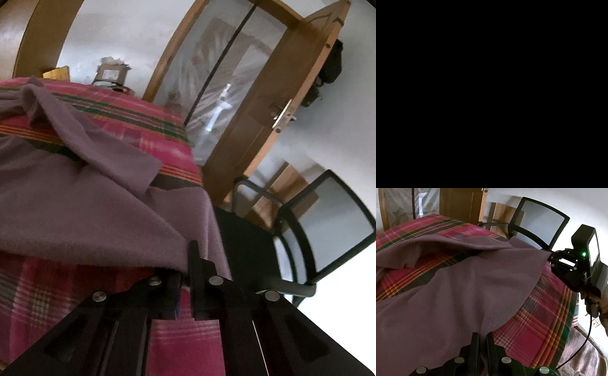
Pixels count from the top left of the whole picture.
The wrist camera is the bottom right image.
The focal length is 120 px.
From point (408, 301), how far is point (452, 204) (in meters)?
1.45

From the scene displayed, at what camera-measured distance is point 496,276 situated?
0.23 metres

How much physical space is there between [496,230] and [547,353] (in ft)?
4.17

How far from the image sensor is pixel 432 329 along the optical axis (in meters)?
0.14

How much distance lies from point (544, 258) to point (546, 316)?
5.06 inches

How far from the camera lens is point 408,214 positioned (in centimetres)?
120.2

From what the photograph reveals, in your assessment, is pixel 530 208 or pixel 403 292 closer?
pixel 403 292

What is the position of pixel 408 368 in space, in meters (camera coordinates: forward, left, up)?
(0.100, 0.107, -0.105)

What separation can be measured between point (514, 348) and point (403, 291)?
0.721 ft

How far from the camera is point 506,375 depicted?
61 millimetres

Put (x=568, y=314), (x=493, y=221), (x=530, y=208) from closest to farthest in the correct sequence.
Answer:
(x=568, y=314) < (x=530, y=208) < (x=493, y=221)

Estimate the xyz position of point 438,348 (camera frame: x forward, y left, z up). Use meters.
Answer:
(0.129, 0.068, -0.083)

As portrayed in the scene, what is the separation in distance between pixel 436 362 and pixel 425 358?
1.7 centimetres

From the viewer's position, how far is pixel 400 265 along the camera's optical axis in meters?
0.22

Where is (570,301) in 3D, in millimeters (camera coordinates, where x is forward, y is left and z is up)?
(257, -195, -38)

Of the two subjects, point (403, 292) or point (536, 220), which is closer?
point (403, 292)

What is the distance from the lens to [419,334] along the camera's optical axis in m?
0.14

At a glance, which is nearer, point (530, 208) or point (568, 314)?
point (568, 314)

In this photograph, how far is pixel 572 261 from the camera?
0.23m

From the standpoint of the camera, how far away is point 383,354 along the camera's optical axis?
9.7 centimetres

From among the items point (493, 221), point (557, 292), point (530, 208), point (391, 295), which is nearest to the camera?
point (391, 295)

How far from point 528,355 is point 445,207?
1.78 m

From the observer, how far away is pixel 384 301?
155mm
